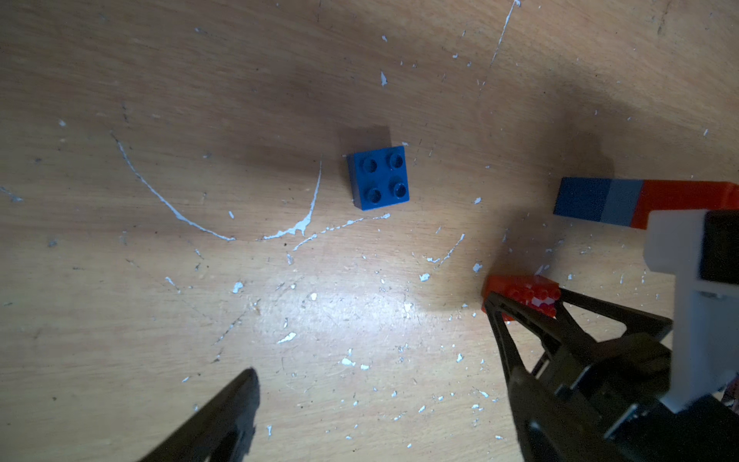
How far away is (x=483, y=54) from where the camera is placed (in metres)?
0.181

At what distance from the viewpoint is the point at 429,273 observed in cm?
20.6

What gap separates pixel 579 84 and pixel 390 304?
233 mm

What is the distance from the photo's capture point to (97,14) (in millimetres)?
114

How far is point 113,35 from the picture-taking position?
0.117 meters

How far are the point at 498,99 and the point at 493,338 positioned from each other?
196mm

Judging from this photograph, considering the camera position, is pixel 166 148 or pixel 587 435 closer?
pixel 587 435

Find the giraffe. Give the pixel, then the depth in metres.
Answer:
(640, 202), 0.177 metres

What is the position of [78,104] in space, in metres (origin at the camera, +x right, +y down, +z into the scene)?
(-0.137, -0.055, 0.118)

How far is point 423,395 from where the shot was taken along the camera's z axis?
0.232 metres

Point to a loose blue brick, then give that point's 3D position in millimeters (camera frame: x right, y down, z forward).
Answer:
(377,178), at (0, -31, 153)

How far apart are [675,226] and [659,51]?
0.757 feet

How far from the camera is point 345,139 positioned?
162 millimetres

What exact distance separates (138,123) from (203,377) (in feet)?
0.460

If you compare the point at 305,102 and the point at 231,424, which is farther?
the point at 305,102

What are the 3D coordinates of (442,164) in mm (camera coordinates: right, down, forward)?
(48, -47, 189)

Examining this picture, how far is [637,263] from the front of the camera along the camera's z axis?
1.007ft

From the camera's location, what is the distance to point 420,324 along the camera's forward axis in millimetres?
214

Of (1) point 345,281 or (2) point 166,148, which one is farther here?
(1) point 345,281
